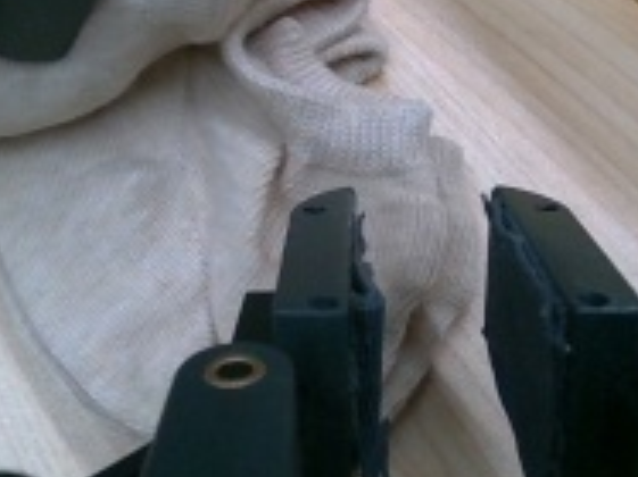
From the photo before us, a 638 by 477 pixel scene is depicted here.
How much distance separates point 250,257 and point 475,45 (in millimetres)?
77

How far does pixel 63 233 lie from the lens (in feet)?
0.420

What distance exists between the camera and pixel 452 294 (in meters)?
0.117

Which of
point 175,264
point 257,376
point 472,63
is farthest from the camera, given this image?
point 472,63

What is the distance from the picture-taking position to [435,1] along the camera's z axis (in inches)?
6.35

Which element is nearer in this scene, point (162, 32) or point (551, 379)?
point (551, 379)

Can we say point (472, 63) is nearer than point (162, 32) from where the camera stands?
No

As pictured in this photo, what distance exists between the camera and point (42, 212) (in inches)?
5.20

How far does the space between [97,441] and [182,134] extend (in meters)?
0.052

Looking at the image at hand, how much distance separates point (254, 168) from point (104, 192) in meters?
0.032

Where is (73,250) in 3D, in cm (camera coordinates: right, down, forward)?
(-4.1, 0.2, 12.6)

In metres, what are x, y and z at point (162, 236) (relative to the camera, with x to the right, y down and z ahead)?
(-0.025, 0.000, 0.119)

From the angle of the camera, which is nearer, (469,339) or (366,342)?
(366,342)

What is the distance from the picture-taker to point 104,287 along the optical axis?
120 millimetres

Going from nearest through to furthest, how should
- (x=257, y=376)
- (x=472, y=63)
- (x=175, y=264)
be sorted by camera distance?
(x=257, y=376)
(x=175, y=264)
(x=472, y=63)

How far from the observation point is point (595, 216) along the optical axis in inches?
5.33

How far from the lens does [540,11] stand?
0.158 meters

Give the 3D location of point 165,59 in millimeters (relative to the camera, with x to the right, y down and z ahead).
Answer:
(-29, -34, 141)

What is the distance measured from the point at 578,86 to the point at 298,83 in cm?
6.6

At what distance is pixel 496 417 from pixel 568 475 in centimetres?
5.4

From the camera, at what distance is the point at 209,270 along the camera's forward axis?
0.366ft

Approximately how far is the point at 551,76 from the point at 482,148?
0.024m

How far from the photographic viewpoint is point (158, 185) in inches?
4.92
